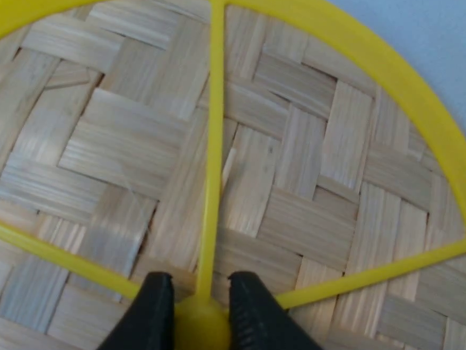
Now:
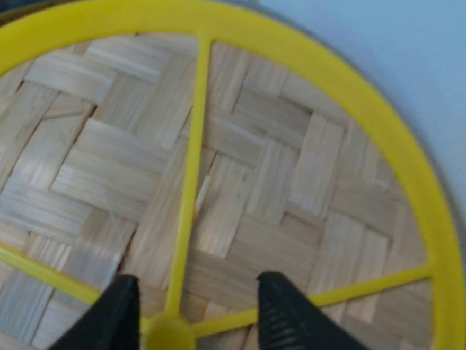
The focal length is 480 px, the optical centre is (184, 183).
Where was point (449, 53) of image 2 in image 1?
[458, 14]
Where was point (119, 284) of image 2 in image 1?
on the gripper
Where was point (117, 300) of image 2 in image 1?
on the gripper
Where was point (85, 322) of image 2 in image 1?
on the gripper
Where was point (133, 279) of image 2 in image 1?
on the gripper
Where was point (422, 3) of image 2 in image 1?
out of view
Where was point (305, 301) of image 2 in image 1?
on the gripper
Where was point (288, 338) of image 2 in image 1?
on the gripper
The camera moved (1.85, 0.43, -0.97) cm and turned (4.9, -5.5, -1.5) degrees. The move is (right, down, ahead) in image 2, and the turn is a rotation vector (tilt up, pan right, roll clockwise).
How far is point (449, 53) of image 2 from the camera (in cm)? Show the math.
Match in image 1: (458, 14)
Lens distortion: small
Corrected for the turn = (458, 14) rotated by (-4.9, 5.5, 1.5) degrees = (519, 58)
Parallax in x = 519 - 449 = 70 px
Pixels from centre = 519 - 184 = 335 px
Depth = (focal length · move right - pixels from centre · move ahead) / parallax = (480 · 1.85 - 335 · (-0.97)) / 70 = (888 - (-324.95)) / 70 = 1212.95 / 70 = 17.3 cm
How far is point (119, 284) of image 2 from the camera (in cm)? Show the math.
Match in image 1: it moves with the camera, so can't triangulate
Depth ≈ 10.7 cm
